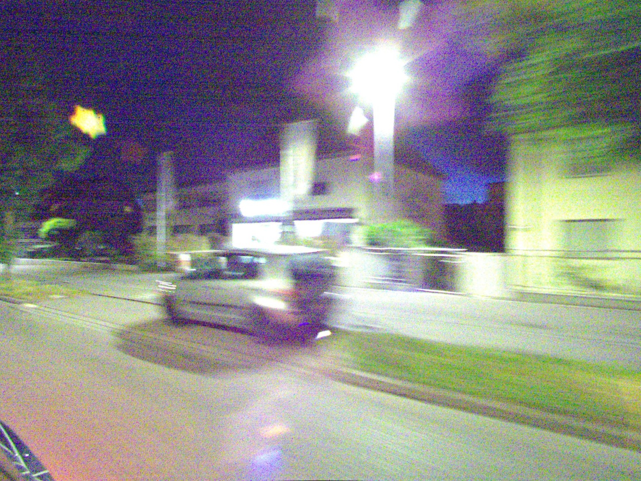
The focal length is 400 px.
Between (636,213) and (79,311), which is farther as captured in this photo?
(636,213)

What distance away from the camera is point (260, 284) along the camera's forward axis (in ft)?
19.7

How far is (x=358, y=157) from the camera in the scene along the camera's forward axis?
19.2 meters

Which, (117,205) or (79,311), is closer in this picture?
(79,311)

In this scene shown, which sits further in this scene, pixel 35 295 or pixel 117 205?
pixel 117 205

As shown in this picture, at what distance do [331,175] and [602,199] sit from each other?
11377 mm

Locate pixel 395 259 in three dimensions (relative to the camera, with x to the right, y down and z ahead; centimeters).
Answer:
(224, 55, 1194)

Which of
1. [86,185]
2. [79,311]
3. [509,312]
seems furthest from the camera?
[86,185]

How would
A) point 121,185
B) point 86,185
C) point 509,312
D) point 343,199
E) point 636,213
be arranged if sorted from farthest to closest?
point 121,185 > point 86,185 > point 343,199 > point 636,213 > point 509,312

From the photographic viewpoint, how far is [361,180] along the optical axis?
1919 cm

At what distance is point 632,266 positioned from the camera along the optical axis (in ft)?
43.3

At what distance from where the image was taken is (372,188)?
2002cm

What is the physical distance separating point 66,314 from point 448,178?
2428 cm

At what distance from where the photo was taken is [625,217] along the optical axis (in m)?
13.3

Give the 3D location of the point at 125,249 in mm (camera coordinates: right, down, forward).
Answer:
(-21531, 936, 44615)

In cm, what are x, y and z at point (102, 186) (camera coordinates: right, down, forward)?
(-2850, -688, 5274)

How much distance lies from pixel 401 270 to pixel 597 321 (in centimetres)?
533

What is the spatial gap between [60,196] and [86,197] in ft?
19.9

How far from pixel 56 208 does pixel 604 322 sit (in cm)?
5888

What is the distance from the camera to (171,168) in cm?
2009

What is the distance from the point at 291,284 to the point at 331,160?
1508cm

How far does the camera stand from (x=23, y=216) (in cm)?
1456

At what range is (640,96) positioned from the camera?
10.1 feet
